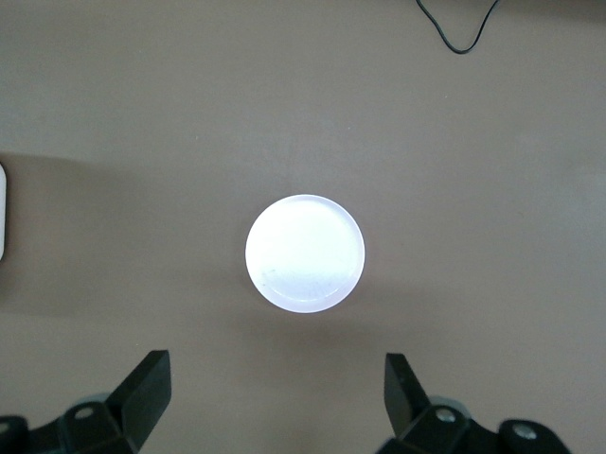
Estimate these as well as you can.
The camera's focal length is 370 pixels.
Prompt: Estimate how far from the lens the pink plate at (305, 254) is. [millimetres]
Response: 579 mm

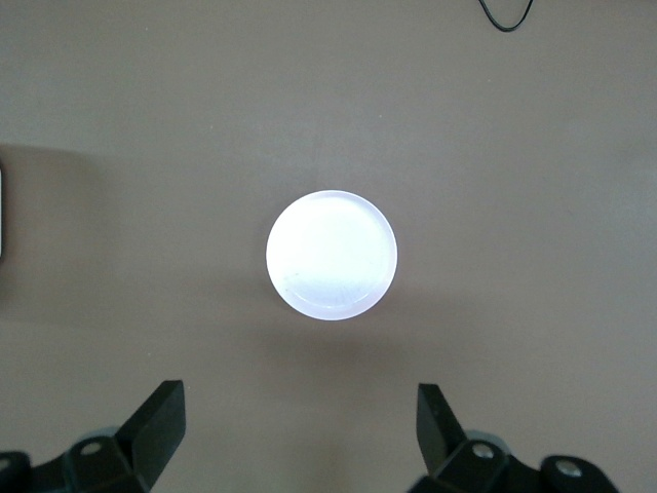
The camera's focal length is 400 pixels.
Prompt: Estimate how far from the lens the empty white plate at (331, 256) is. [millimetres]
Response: 572 mm

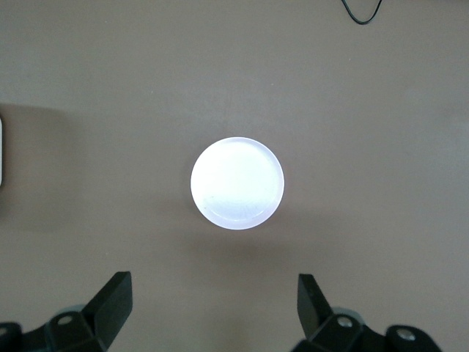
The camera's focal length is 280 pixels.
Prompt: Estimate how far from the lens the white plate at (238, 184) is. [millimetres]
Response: 572 mm

